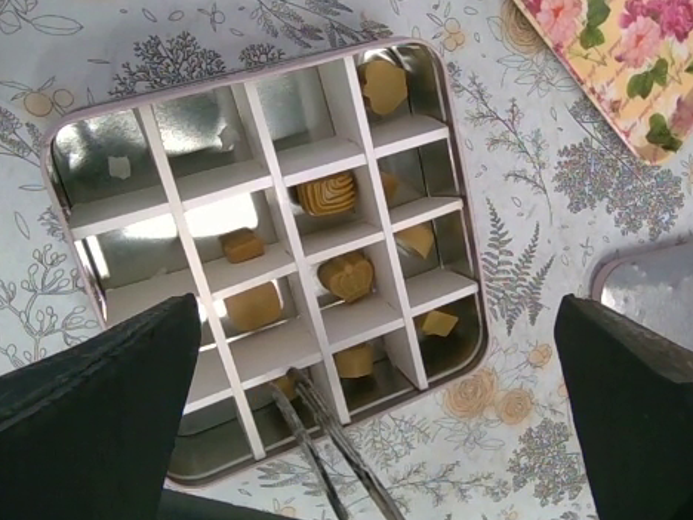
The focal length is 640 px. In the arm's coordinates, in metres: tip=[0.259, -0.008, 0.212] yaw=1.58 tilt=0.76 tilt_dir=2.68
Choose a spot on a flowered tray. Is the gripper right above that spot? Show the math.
Flowered tray: pixel (653, 2)
Going straight down, the gripper lands at: (232, 195)
Error right in the image ≈ 0.270 m
Error up in the image ≈ 0.109 m
Image right, in the arm's axes = (cos(yaw), sin(yaw)) = (cos(1.58), sin(1.58)) = (-0.009, 1.000)
Image up, in the arm's axes = (-sin(yaw), cos(yaw)) = (-1.000, -0.009)
Move = error right * image right + error up * image up = 0.270 * (-0.009, 1.000) + 0.109 * (-1.000, -0.009) = (-0.111, 0.269) m
New position = tip + move = (0.259, -0.008) + (-0.111, 0.269) = (0.148, 0.261) m
Length of the move = sqrt((-0.111)^2 + 0.269^2) = 0.291 m
Lined up (within 0.02 m)? 0.291 >= 0.02, so no
